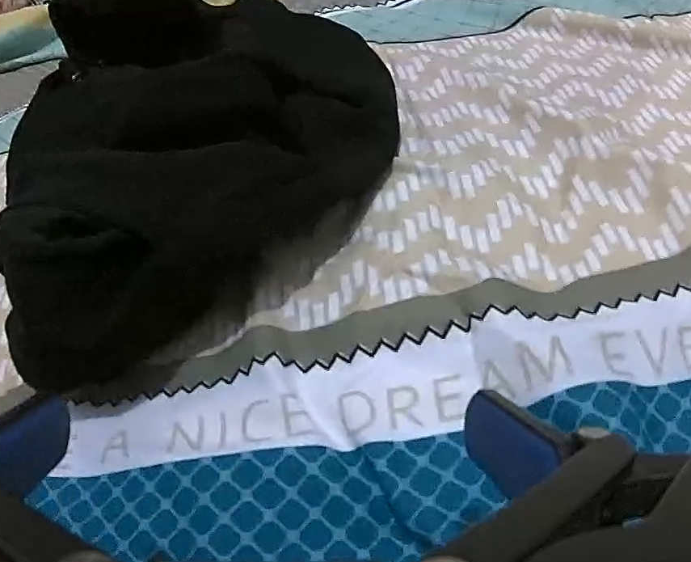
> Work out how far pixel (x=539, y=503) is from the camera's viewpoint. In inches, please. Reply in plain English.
Its depth is about 2.8 inches.
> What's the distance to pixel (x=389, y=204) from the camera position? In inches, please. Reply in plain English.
It's 11.9 inches away.
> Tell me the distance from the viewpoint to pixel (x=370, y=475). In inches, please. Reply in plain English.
I'd estimate 8.2 inches.
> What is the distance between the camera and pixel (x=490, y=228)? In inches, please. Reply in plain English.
Maybe 11.0 inches.
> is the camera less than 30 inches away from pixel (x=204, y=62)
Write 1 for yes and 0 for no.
1
